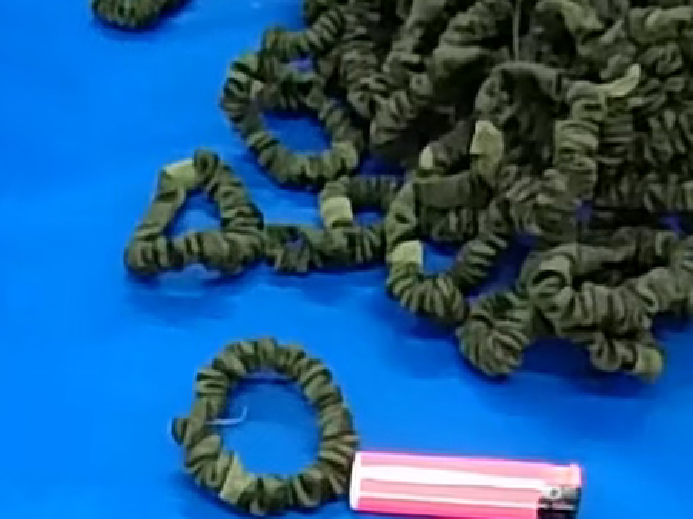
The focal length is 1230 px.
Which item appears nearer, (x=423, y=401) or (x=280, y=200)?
(x=423, y=401)

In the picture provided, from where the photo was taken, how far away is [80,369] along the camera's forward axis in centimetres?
48.8

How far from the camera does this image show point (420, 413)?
478 millimetres

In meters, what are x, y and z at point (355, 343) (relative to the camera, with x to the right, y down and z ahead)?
(0.004, 0.034, 0.503)

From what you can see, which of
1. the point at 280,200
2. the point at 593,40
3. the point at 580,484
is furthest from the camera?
the point at 280,200

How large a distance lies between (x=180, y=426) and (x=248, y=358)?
0.133ft

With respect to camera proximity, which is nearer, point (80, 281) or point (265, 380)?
point (265, 380)

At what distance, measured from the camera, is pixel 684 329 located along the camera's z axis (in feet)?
1.643

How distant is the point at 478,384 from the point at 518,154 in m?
0.104

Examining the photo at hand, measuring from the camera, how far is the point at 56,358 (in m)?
0.492

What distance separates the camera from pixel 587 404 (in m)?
0.474

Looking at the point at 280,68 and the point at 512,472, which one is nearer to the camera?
the point at 512,472

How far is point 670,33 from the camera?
475mm

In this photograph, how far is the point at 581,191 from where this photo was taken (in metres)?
0.464

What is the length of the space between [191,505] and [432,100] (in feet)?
0.650

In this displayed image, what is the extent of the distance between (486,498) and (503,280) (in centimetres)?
10.4

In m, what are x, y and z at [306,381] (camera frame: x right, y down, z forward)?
(-0.015, 0.046, 0.459)

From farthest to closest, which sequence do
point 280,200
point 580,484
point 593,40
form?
point 280,200, point 593,40, point 580,484

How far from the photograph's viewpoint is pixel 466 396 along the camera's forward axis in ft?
1.587

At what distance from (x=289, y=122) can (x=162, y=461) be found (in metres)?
0.197

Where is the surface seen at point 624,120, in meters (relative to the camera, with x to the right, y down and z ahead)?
(0.108, -0.054, 0.482)

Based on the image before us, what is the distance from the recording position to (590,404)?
474mm

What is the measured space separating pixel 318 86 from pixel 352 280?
102mm
